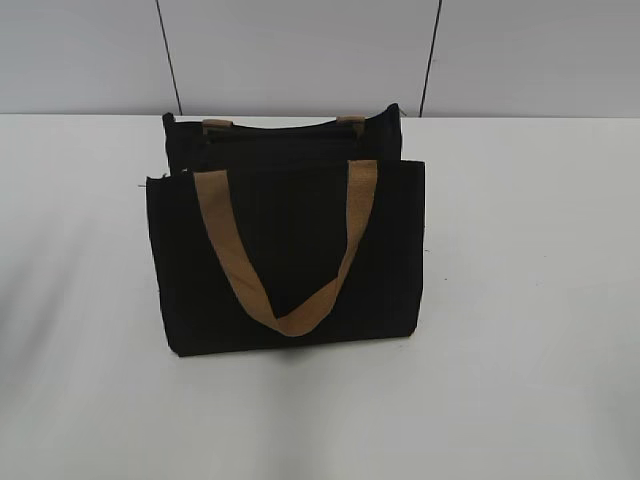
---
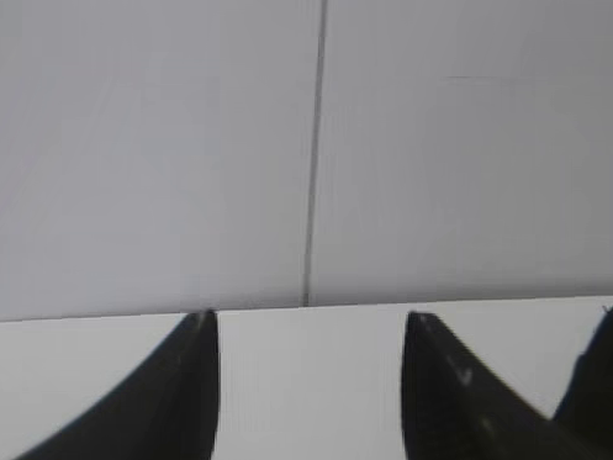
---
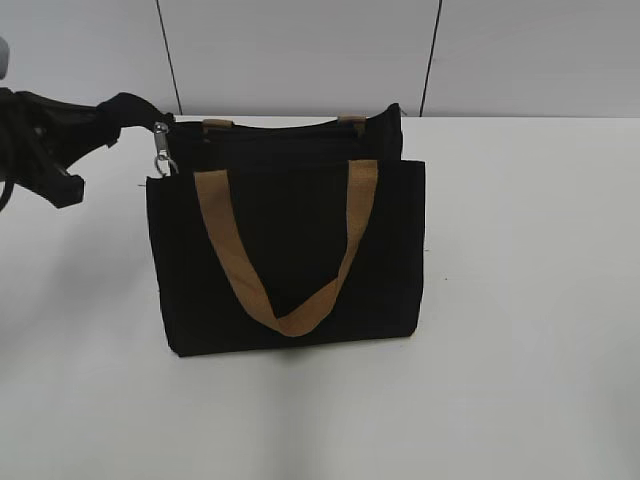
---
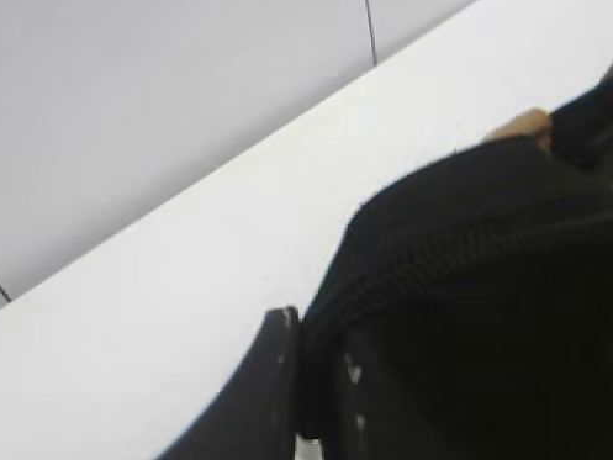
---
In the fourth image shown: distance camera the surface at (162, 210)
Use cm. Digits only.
43.9
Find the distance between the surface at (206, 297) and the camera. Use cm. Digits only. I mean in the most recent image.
36.5
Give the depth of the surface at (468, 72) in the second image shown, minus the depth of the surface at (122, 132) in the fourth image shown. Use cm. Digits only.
9.6
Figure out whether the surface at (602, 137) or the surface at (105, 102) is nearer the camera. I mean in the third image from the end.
surface at (105, 102)
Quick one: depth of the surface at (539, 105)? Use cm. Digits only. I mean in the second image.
55.0
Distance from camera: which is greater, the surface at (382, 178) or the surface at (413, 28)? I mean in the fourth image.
surface at (413, 28)
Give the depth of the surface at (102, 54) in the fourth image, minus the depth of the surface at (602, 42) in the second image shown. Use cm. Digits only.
-13.6
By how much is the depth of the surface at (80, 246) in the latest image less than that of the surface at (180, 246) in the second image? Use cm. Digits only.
12.7
